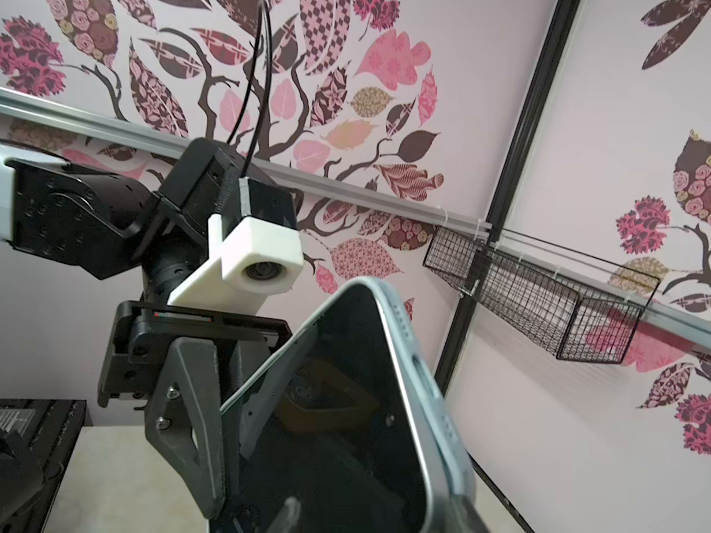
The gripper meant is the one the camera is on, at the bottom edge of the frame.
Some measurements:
- lateral and vertical end effector move to the phone: 1.3 cm to the left, then 0.5 cm up
- the phone distance from lens: 12.0 cm
